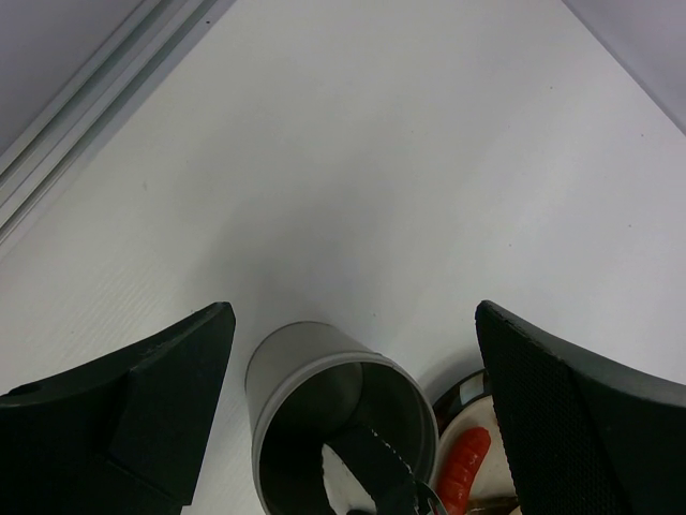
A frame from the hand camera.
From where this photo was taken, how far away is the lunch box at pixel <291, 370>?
23.8 centimeters
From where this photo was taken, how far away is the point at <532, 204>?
43.9 centimeters
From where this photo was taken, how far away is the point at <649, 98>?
48.5 centimeters
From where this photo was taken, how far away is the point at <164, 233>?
34.5 centimeters
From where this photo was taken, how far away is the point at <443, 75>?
41.5 centimeters
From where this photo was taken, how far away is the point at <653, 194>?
48.4 centimeters
